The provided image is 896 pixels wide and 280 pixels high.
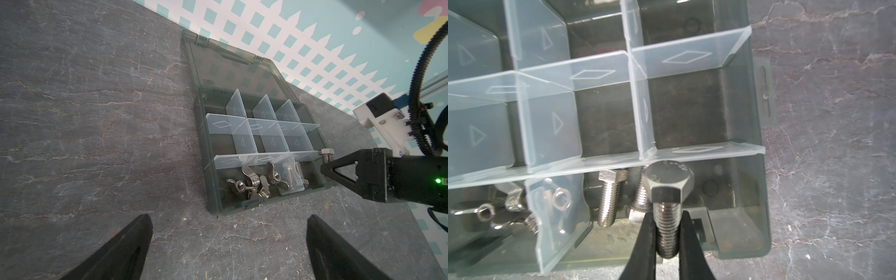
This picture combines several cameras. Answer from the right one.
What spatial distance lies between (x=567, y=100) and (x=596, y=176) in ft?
0.234

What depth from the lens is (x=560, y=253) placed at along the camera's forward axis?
117mm

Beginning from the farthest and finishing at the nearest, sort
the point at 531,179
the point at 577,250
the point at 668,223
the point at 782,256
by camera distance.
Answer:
1. the point at 782,256
2. the point at 577,250
3. the point at 531,179
4. the point at 668,223

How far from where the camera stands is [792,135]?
0.471 feet

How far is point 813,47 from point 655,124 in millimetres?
156

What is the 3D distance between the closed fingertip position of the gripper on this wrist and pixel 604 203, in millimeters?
70

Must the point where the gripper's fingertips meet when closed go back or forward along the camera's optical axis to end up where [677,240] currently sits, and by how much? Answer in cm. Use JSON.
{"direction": "back", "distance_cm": 2.3}

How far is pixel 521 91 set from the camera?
0.098m

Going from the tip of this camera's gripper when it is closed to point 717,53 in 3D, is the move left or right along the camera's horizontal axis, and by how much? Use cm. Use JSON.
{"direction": "right", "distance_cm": 3.8}

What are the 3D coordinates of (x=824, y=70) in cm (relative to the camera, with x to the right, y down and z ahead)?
(14.0, -5.3, 14.0)

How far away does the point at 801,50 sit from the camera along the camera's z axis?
0.464 feet

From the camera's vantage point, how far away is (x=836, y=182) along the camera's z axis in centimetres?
14.2

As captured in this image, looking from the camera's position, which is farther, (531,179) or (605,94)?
(605,94)

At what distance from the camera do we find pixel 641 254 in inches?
2.31

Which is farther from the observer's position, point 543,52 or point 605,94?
point 605,94

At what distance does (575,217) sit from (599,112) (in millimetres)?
90

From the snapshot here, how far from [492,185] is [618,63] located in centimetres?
18.2

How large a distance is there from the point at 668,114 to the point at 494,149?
16.1 centimetres

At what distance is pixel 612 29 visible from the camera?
0.486ft

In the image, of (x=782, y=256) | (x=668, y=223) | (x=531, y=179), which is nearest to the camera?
(x=668, y=223)

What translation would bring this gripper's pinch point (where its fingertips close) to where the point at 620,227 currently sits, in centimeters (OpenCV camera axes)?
(-4.6, 3.5, 5.9)

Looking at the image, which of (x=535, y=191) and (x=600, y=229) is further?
(x=600, y=229)

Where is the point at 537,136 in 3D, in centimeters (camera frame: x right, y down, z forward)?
(-8.7, 0.2, 10.5)

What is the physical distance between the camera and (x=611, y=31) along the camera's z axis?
0.486ft

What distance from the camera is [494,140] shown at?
14.2 centimetres

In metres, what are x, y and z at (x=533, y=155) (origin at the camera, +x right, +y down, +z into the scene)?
(-0.087, 0.013, 0.101)

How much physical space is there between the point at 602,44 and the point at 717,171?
0.512 feet
